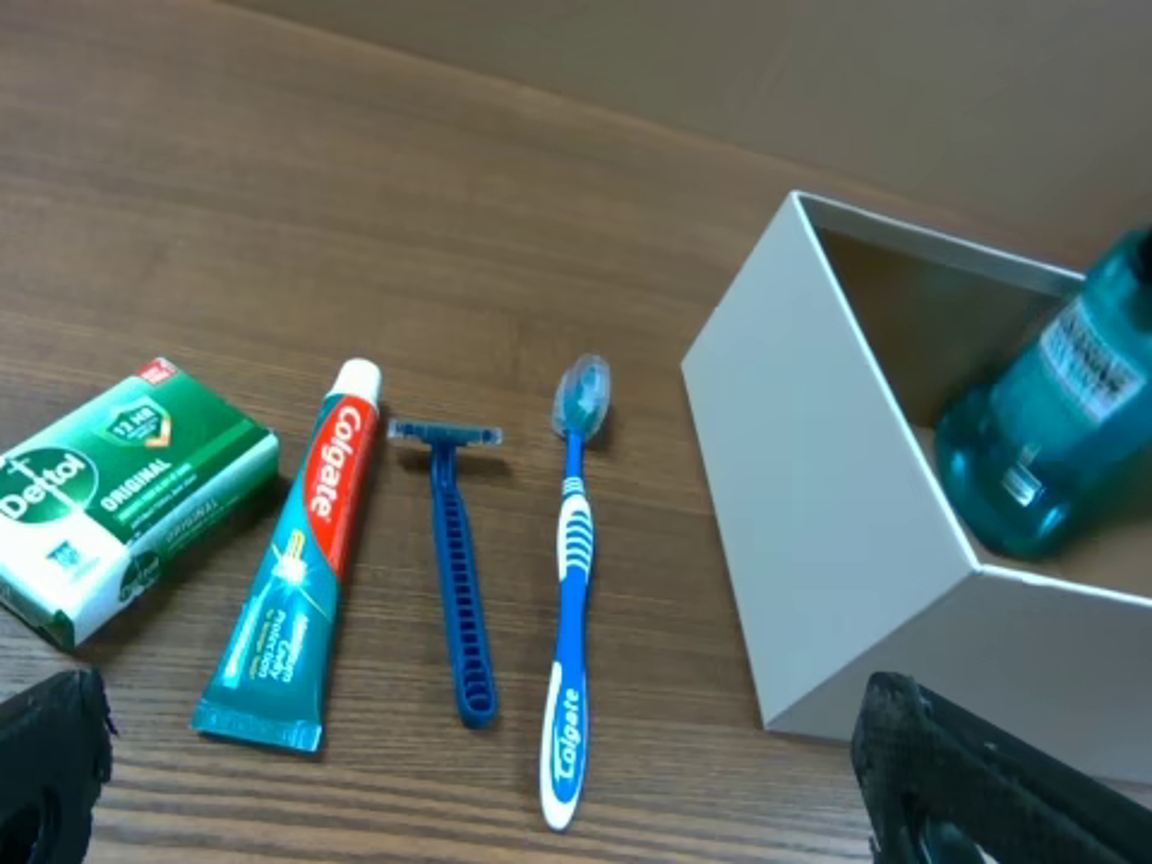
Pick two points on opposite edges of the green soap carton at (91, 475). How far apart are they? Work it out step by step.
Physical size ≈ 5.3 cm
Endpoints: (51, 427), (164, 564)
Apparent size = sqrt((164 - 51)^2 + (564 - 427)^2) = 178 px
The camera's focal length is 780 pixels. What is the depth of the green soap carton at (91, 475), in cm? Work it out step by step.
Distance from the camera = focal length * physical size / apparent size = 780 * 5.3 / 178 = 23.2 cm
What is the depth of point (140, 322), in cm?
31.1
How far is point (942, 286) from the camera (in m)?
0.351
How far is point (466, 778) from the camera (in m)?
0.226
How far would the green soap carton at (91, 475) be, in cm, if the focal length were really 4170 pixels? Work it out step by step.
Distance from the camera = focal length * physical size / apparent size = 4170 * 5.3 / 178 = 124.2 cm
